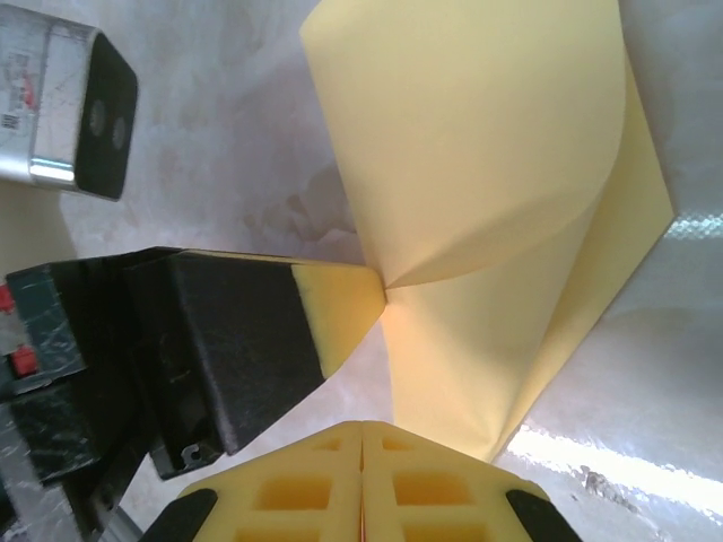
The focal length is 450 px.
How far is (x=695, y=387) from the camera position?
9.8 cm

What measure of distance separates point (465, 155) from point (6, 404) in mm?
122

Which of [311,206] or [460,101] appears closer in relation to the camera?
[460,101]

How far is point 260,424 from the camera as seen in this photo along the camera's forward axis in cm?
11.6

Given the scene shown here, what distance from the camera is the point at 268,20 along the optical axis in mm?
180

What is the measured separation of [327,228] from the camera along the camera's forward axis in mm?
174

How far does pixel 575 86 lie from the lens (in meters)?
0.106

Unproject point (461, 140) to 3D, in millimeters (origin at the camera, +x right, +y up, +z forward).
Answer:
(29, 39, 129)

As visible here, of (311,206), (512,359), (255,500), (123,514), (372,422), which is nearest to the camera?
(255,500)

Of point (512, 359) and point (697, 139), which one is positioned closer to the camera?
point (697, 139)

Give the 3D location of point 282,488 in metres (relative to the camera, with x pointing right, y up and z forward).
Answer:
(-0.012, -0.034, 0.070)

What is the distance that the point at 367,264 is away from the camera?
160mm

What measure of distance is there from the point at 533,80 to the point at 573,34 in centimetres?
1.3

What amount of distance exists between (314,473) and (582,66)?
0.350 feet

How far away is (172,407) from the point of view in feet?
0.379

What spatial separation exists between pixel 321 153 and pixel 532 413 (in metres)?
0.116

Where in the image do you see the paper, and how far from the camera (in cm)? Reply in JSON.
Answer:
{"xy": [486, 171], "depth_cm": 12.5}

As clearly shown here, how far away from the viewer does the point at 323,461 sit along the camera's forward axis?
0.074 metres
